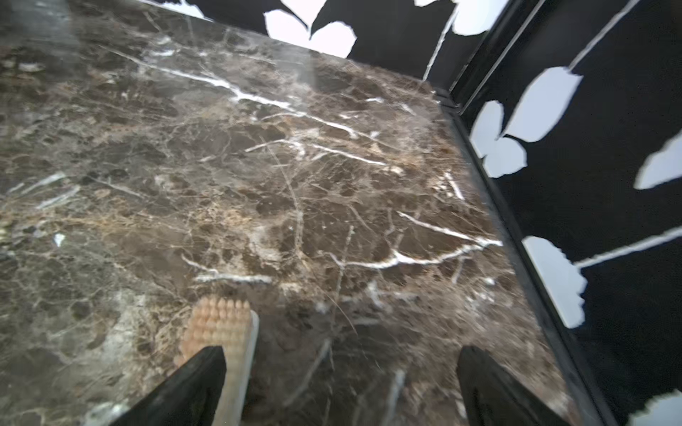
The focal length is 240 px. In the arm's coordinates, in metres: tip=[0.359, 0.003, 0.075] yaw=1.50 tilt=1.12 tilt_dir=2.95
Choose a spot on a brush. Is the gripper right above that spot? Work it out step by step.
Brush: at (218, 326)
Where the gripper would land: (313, 374)
Error right in the image ≈ -0.055 m
Error up in the image ≈ 0.015 m
Image right, in the arm's axes = (cos(yaw), sin(yaw)) = (cos(1.50), sin(1.50)) = (0.071, 0.997)
Image up, in the arm's axes = (-sin(yaw), cos(yaw)) = (-0.997, 0.071)
Move = error right × image right + error up × image up = -0.055 × (0.071, 0.997) + 0.015 × (-0.997, 0.071) = (-0.019, -0.054) m
New position = tip + move = (0.359, 0.003) + (-0.019, -0.054) = (0.340, -0.051) m
Length of the move = √((-0.019)² + (-0.054)²) = 0.057 m
Lined up (within 0.02 m)? 0.057 ≥ 0.02, so no
